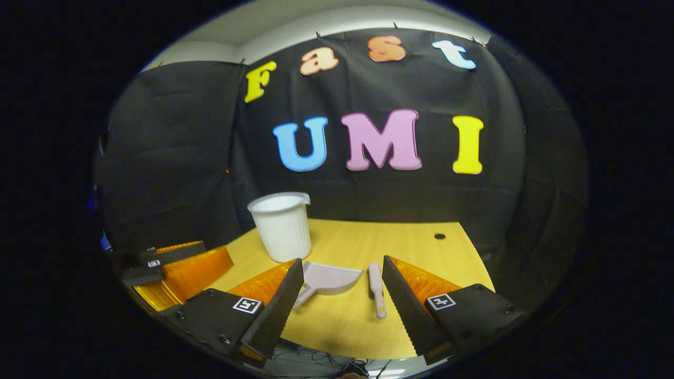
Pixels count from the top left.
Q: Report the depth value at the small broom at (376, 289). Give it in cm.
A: It's roughly 29.3 cm from the lens.
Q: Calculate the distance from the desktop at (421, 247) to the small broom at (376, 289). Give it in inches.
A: Best guess: 11.1 in.
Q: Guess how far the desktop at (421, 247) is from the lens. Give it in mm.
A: 490 mm.
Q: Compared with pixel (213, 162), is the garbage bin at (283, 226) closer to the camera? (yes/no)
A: Yes
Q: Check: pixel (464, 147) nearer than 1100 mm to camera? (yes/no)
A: Yes
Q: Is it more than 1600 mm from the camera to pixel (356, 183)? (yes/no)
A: No
